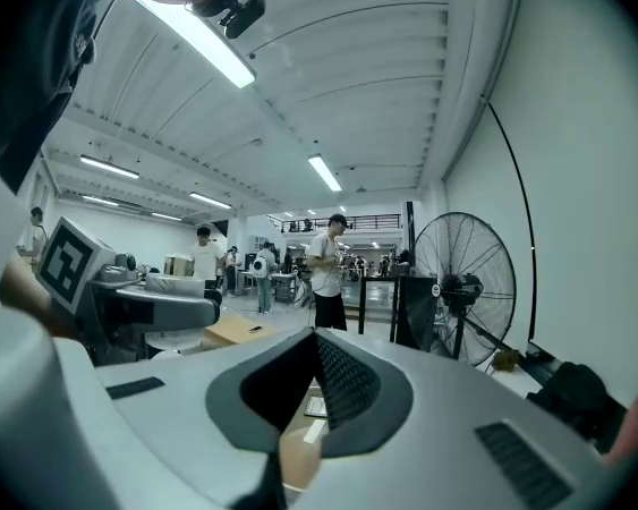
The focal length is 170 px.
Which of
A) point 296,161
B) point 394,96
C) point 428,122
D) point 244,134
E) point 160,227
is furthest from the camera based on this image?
point 160,227

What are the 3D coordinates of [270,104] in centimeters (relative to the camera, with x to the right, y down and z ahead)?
(-56.8, -174.2, 152.8)

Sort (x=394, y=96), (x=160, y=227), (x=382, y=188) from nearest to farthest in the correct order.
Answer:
(x=394, y=96)
(x=382, y=188)
(x=160, y=227)

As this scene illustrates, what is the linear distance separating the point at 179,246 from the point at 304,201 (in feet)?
15.607

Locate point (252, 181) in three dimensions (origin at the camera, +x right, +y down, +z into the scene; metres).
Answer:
(-1.572, -1.705, 3.634)

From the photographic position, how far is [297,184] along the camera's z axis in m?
3.782

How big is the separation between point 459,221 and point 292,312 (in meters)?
3.841

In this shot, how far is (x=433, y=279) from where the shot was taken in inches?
34.79

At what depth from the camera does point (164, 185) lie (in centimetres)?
337.7

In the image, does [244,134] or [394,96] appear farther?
[244,134]

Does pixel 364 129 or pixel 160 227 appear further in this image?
pixel 160 227

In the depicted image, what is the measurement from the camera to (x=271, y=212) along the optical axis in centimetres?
508.6

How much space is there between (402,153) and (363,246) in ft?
11.019

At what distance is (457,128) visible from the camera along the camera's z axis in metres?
1.269

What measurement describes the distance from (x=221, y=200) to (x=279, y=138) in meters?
3.360

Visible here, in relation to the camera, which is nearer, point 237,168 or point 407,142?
point 407,142

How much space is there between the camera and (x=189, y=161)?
2.432m

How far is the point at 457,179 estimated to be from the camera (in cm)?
191.4

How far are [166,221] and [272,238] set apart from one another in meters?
3.900

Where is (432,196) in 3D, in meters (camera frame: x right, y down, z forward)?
(2.041, -1.021, 2.640)

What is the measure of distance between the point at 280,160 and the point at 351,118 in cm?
151.4

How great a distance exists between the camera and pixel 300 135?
2.120 m

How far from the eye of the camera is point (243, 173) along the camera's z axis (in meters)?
3.222
